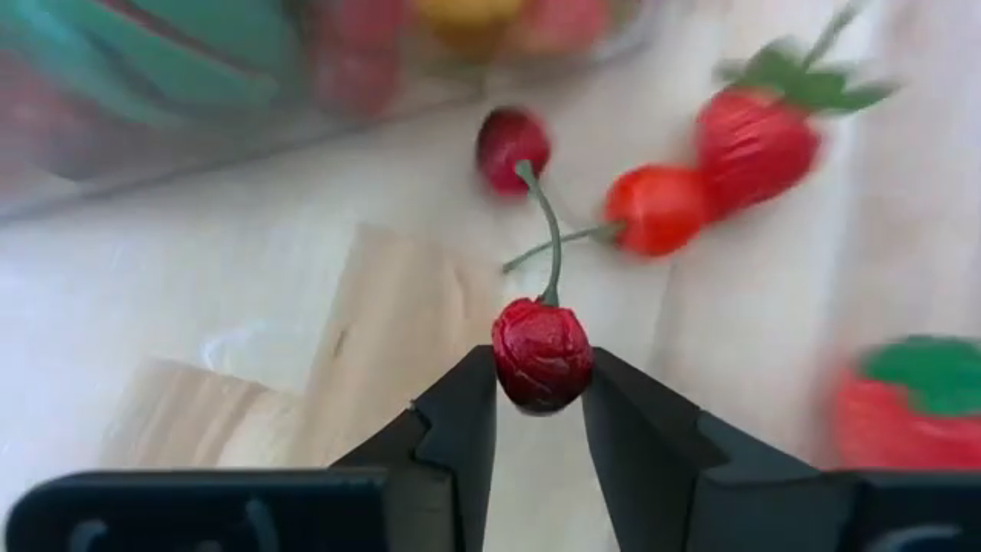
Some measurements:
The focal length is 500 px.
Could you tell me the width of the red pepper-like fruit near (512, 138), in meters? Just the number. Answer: 0.020
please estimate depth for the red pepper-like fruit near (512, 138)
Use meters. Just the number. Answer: 0.127
